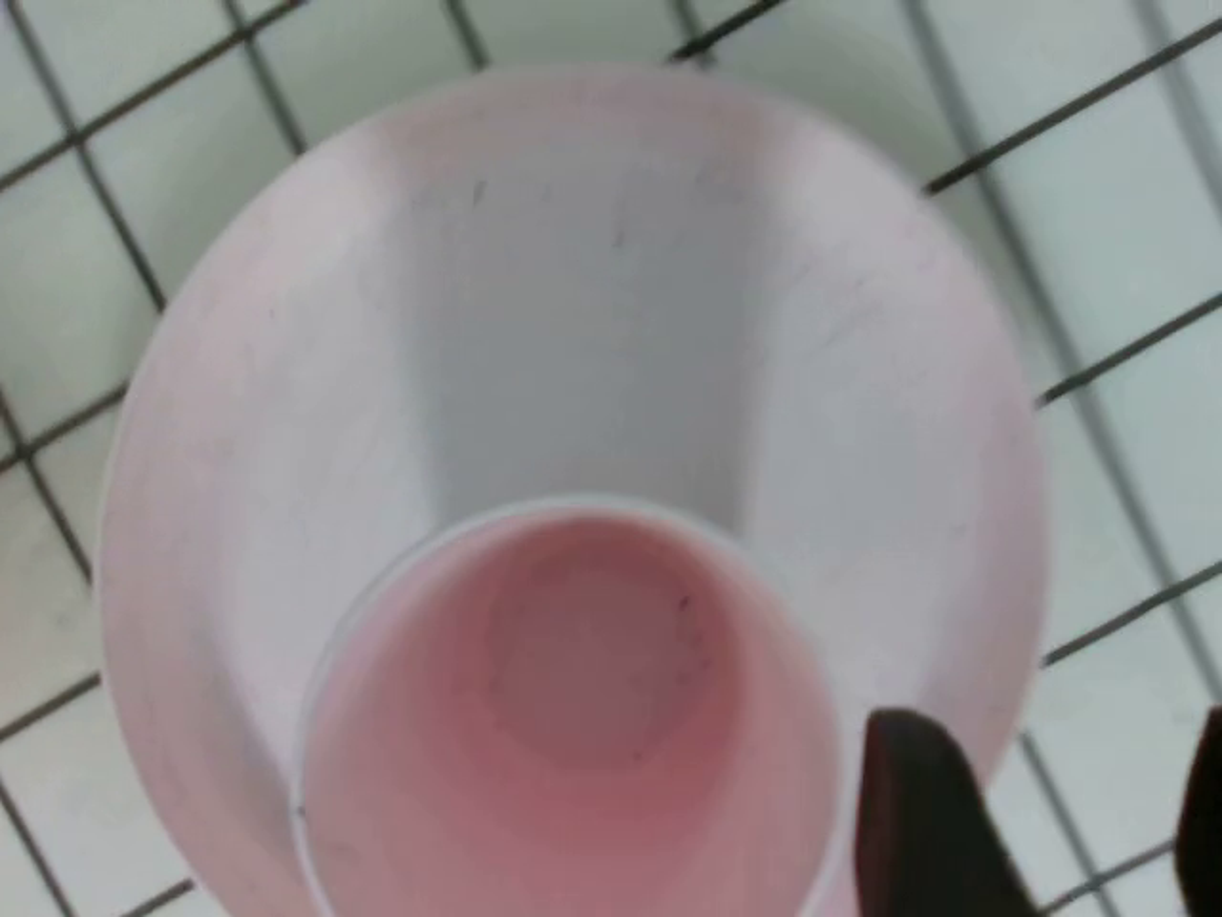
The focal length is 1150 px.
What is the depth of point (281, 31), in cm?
27.3
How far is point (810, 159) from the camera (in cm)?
26.1
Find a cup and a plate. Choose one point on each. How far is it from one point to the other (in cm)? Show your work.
Cup: at (575, 726), depth ≈ 27.5 cm
Plate: at (575, 287), depth ≈ 27.2 cm
Difference across the image ≈ 10.4 cm
Depth difference = 27.5 − 27.2 = 0.3 cm
Total distance = √(difference across the image² + depth difference²) = √(10.4² + 0.3²) = 10.4 cm
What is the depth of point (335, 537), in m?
0.28
